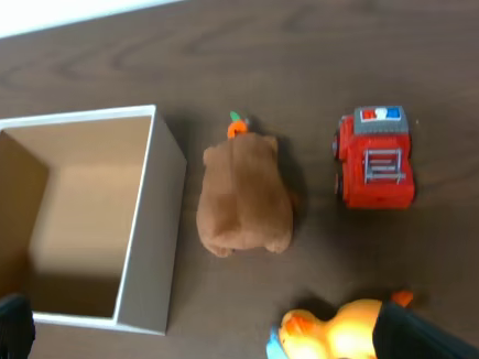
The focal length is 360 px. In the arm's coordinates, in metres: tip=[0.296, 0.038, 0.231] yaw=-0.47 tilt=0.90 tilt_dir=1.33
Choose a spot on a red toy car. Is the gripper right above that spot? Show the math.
Red toy car: at (371, 139)
Going straight down, the gripper lands at: (272, 353)
Error right in the picture ≈ 0.095 m
Error up in the picture ≈ 0.157 m
Picture right, in the arm's axes = (cos(yaw), sin(yaw)) = (cos(-0.47), sin(-0.47)) = (0.892, -0.453)
Picture up, in the arm's axes = (-sin(yaw), cos(yaw)) = (0.453, 0.892)
Move = error right · picture right + error up · picture up = 0.095 · (0.892, -0.453) + 0.157 · (0.453, 0.892) = (0.156, 0.097) m
Goal = tip + move = (0.296, 0.038) + (0.156, 0.097) = (0.452, 0.135) m
Length of the move = √(0.156² + 0.097²) = 0.184 m
Lined up (within 0.02 m)? 0.184 ≥ 0.02, so no
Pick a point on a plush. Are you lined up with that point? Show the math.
Plush: at (243, 213)
Going straight down, the gripper lands at: (272, 353)
Error right in the picture ≈ -0.011 m
Error up in the picture ≈ 0.102 m
Picture right, in the arm's axes = (cos(yaw), sin(yaw)) = (cos(-0.47), sin(-0.47)) = (0.892, -0.453)
Picture up, in the arm's axes = (-sin(yaw), cos(yaw)) = (0.453, 0.892)
Move = error right · picture right + error up · picture up = -0.011 · (0.892, -0.453) + 0.102 · (0.453, 0.892) = (0.036, 0.096) m
Goal = tip + move = (0.296, 0.038) + (0.036, 0.096) = (0.332, 0.134) m
Length of the move = √(0.036² + 0.096²) = 0.103 m
Lined up (within 0.02 m)? 0.103 ≥ 0.02, so no
